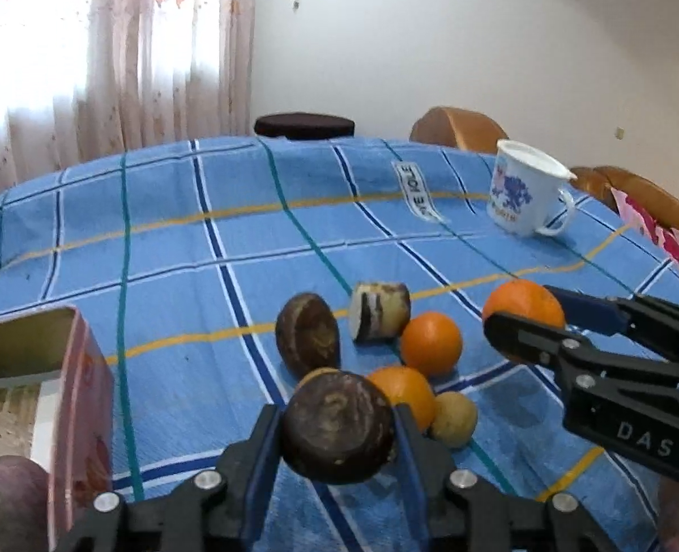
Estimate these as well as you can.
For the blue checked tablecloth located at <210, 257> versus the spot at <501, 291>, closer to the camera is the spot at <501, 291>.
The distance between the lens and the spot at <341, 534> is 10.7 centimeters.
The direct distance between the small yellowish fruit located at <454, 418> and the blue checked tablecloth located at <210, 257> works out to 21.0 centimeters.
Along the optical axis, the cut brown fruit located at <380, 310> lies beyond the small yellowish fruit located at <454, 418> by 4.9 centimeters.
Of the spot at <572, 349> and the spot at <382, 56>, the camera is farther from the spot at <382, 56>.
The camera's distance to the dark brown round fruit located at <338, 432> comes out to 9.8 centimeters.
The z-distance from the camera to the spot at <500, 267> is 29.8 centimeters.
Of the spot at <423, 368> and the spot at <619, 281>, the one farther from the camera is the spot at <619, 281>.
